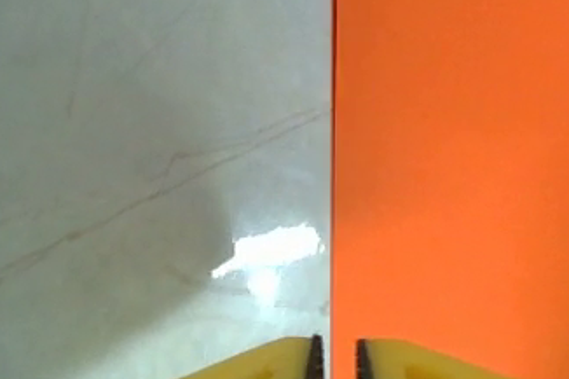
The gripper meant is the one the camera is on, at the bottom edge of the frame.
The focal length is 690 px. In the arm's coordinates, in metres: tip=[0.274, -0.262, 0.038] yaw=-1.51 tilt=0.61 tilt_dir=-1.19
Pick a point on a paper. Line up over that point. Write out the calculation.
Paper: pixel (536, 42)
Where the gripper would land: (263, 302)
Offset right in the picture ≈ 0.057 m
Offset up in the picture ≈ 0.038 m
Picture right, in the arm's axes = (cos(yaw), sin(yaw)) = (cos(-1.51), sin(-1.51)) = (0.061, -0.998)
Picture up, in the arm's axes = (-sin(yaw), cos(yaw)) = (0.998, 0.061)
Move = offset right × picture right + offset up × picture up = 0.057 × (0.061, -0.998) + 0.038 × (0.998, 0.061) = (0.041, -0.055) m
Goal = tip + move = (0.274, -0.262) + (0.041, -0.055) = (0.315, -0.317) m
Distance to move = √(0.041² + (-0.055)²) = 0.069 m
Lined up before moving (within 0.02 m)? 0.069 ≥ 0.02, so no
